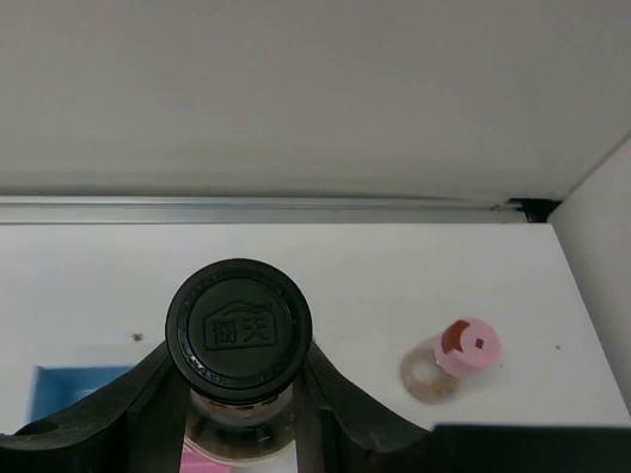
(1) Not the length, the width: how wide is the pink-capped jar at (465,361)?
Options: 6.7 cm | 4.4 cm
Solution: 4.4 cm
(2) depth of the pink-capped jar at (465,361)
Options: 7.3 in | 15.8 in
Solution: 15.8 in
